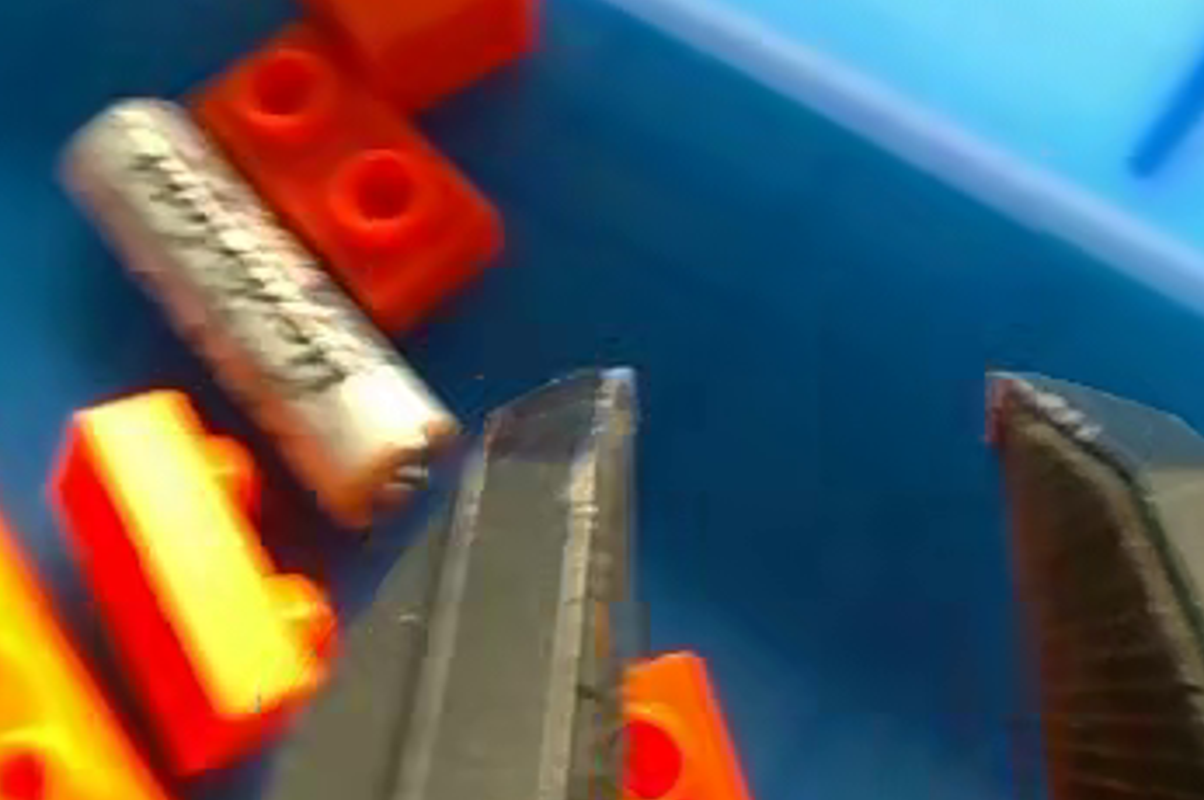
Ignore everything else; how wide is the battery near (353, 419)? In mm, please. 15 millimeters
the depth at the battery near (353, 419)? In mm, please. 131 millimeters
